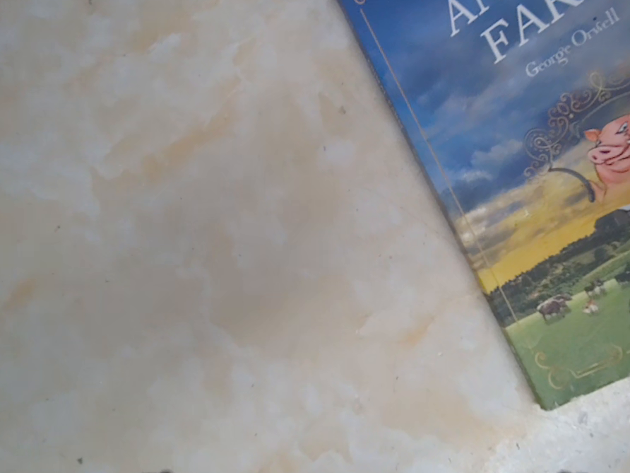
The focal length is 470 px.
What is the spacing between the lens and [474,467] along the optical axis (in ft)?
0.672

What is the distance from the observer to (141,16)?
215mm

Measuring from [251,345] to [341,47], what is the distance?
13.0cm

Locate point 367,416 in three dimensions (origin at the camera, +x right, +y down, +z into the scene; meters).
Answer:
(0.023, 0.072, 0.208)

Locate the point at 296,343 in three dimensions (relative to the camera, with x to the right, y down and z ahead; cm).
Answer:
(-0.7, 4.3, 21.0)

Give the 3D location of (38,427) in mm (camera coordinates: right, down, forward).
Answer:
(-118, 76, 217)

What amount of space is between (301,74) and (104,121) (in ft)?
0.296

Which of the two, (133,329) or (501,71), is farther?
(133,329)

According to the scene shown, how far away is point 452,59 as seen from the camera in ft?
0.645

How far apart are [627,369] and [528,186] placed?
8.2cm

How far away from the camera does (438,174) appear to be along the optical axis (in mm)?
202

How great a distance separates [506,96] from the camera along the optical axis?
0.193 m

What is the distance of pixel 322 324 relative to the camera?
209 mm

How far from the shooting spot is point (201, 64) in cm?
21.3

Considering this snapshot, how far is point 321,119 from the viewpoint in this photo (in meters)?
0.210

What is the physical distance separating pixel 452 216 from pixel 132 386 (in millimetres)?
155

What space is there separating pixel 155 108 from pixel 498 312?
172 millimetres

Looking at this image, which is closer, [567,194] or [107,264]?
[567,194]

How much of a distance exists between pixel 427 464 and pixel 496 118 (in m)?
0.141

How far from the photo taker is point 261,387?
0.690 feet

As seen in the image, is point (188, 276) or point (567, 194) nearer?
point (567, 194)
